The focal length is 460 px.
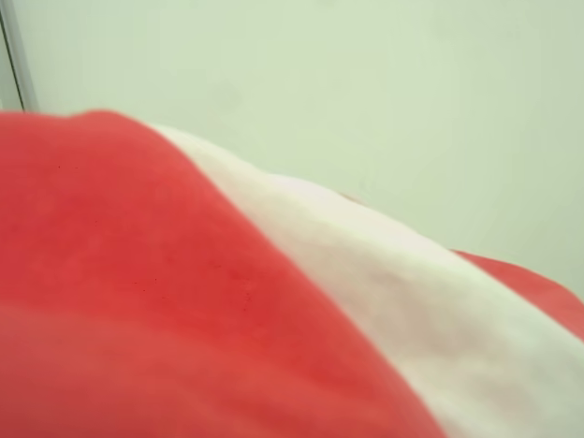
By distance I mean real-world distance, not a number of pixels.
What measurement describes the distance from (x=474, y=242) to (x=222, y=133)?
0.350m

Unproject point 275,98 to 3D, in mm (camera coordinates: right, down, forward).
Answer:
(-19, -145, 570)

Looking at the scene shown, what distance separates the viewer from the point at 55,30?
0.686 metres

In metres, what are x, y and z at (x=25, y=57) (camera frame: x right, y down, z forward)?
(-0.399, -0.241, 0.730)

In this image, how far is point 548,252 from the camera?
483mm

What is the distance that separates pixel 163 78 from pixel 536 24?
450mm

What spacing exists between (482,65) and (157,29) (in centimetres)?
40.0

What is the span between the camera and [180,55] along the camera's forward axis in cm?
61.0

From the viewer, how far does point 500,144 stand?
0.472 m

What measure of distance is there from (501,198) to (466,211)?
39 millimetres

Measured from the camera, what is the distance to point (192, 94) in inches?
24.48

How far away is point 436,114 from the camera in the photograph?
1.614 ft

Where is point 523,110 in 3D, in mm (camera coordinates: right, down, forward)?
(233, -110, 452)

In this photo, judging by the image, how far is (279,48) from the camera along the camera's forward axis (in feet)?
1.794

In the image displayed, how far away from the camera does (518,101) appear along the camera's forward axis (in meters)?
0.451

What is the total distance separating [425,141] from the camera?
507 mm

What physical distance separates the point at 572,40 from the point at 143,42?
0.502 meters
